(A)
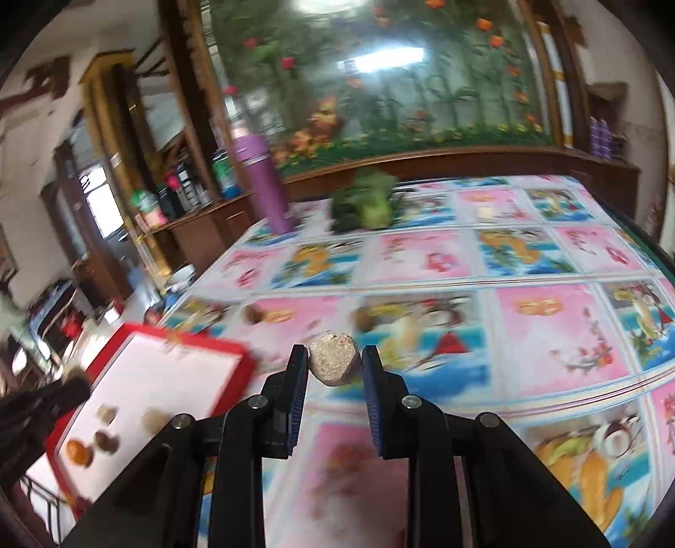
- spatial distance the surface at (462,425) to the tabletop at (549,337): 6.7 inches
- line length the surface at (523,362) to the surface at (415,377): 3.6 inches
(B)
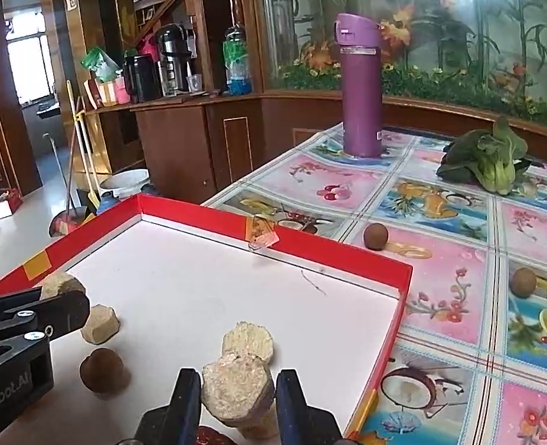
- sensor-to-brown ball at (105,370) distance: 6.4 inches
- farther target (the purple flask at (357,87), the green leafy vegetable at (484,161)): the purple flask
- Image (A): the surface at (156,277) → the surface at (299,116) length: 67.3 inches
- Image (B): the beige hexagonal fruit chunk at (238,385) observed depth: 4.3 inches
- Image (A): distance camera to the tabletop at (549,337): 6.5 inches
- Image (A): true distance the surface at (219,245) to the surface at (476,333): 60.0 inches
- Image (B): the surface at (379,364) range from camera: 7.0 inches
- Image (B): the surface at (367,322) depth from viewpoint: 8.8 inches
